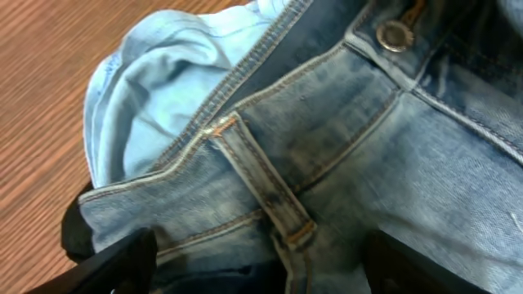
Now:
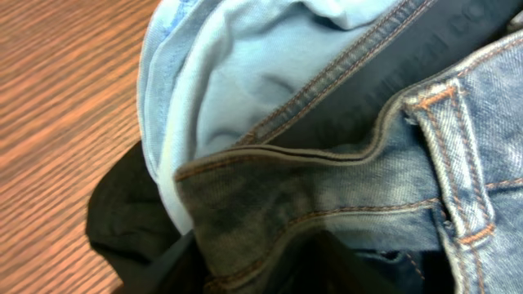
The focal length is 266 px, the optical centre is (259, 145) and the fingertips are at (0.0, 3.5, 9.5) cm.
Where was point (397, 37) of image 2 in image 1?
[253, 73]
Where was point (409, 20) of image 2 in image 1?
[263, 57]
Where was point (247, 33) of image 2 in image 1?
[154, 85]
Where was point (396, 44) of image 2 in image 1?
[255, 77]
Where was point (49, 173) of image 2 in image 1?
[38, 205]
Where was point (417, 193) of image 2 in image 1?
[243, 206]
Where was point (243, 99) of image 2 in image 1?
[159, 134]
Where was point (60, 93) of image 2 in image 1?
[40, 146]
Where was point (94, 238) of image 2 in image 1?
[69, 249]
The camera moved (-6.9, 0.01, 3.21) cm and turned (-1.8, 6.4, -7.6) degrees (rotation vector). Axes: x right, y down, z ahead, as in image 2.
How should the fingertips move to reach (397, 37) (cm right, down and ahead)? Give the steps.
Same point in image 1: (253, 73)
Lens distortion: small
With the camera's turn undone = (253, 73) rotated by (1.8, -6.4, 7.6) degrees = (233, 61)
Parallax in x = 233 − 397 = -164 px
Pixels from centre = 233 − 259 = -26 px
Depth = (focal length × move right − pixels from centre × move ahead) ÷ parallax = (266 × (-6.9) − (-26) × 3.21) ÷ (-164) = (-1835.4 − (-83.46)) ÷ (-164) = -1751.94 ÷ (-164) = 10.7 cm
Right of the camera = (x − centre x) × depth ÷ focal length = (397 − 259) × 10.7 ÷ 266 = 5.6 cm
Down from the camera = (y − centre y) × depth ÷ focal length = (37 − 145) × 10.7 ÷ 266 = -4.3 cm
From the fingertips = (right, down, depth) − fingertips = (5.6, -4.3, 10.7) − (0.0, 3.5, 9.5) = (5.6, -7.8, 1.2) cm
Between the fingers? no
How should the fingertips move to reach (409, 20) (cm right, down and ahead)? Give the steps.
Same point in image 1: (263, 57)
Lens distortion: small
With the camera's turn undone = (263, 57) rotated by (1.8, -6.4, 7.6) degrees = (246, 47)
Parallax in x = 246 − 409 = -163 px
Pixels from centre = 246 − 259 = -13 px
Depth = (focal length × move right − pixels from centre × move ahead) ÷ parallax = (266 × (-6.9) − (-13) × 3.21) ÷ (-163) = (-1835.4 − (-41.73)) ÷ (-163) = -1793.67 ÷ (-163) = 11.0 cm
Right of the camera ≈ 6.3 cm
Down from the camera ≈ -5.3 cm
From the fingertips = (right, down, depth) − fingertips = (6.3, -5.3, 11.0) − (0.0, 3.5, 9.5) = (6.3, -8.8, 1.5) cm
Between the fingers? no
